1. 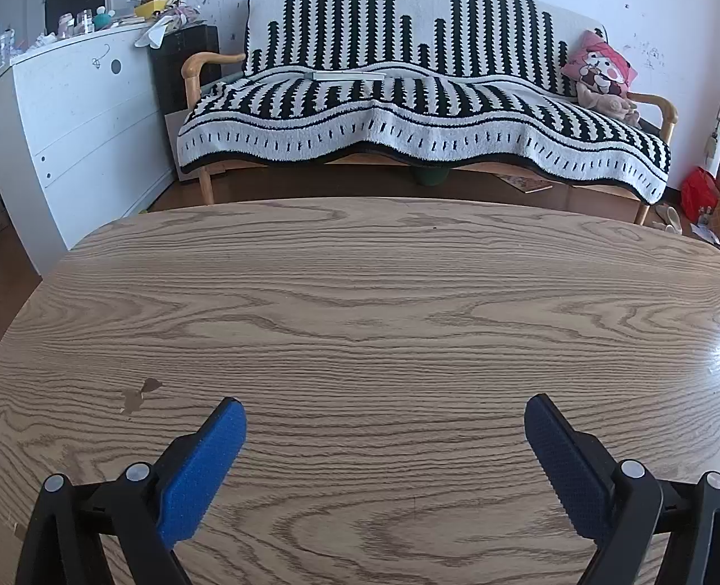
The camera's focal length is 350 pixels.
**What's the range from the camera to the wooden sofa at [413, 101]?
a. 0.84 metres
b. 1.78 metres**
a. 0.84 metres

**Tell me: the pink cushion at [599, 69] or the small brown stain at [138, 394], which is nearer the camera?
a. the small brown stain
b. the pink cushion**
a. the small brown stain

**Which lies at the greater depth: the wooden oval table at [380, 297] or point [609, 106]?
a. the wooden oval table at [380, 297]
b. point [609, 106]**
b. point [609, 106]

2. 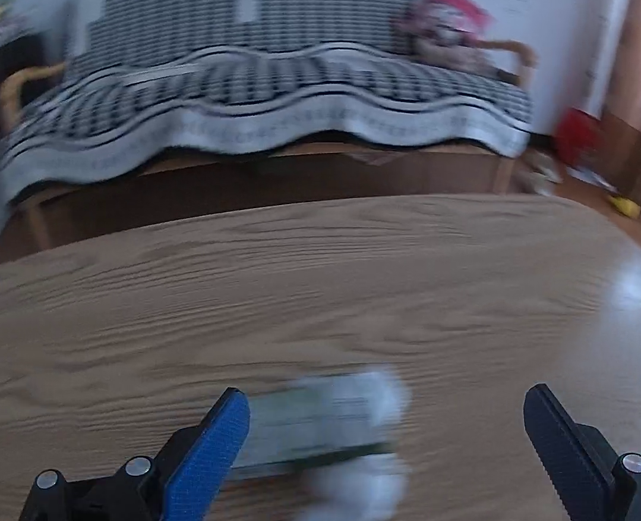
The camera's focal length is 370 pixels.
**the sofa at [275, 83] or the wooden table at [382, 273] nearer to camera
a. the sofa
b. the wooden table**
b. the wooden table

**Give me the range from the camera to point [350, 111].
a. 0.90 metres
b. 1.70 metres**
a. 0.90 metres

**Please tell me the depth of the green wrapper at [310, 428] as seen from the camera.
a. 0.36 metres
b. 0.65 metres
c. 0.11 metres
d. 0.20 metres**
d. 0.20 metres

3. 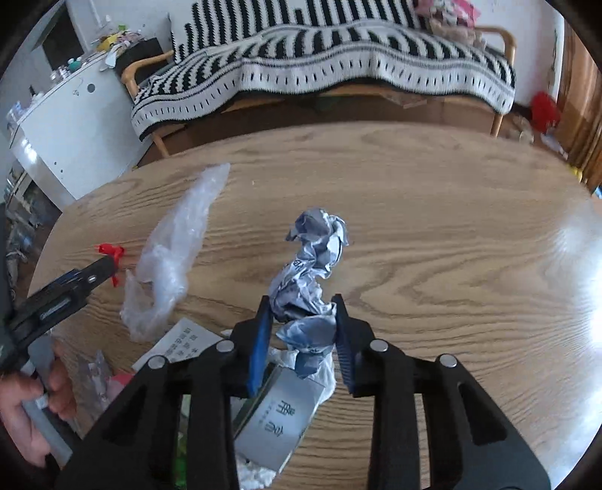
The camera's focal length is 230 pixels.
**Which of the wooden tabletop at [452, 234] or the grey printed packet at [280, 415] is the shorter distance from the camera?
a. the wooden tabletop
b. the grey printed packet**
b. the grey printed packet

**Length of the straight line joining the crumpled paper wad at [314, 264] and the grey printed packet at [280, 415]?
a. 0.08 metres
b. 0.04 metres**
a. 0.08 metres

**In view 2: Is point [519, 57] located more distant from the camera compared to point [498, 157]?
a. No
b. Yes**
a. No

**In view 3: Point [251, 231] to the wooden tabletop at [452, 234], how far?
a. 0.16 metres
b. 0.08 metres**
a. 0.16 metres

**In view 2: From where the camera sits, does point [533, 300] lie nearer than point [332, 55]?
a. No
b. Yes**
b. Yes

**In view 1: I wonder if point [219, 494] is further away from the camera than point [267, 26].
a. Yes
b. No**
b. No

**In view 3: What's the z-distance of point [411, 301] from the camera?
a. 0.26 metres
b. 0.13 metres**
b. 0.13 metres

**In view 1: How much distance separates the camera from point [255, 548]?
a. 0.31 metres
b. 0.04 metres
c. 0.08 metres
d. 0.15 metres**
d. 0.15 metres

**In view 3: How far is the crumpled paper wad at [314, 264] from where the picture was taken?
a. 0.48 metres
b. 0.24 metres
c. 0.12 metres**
c. 0.12 metres

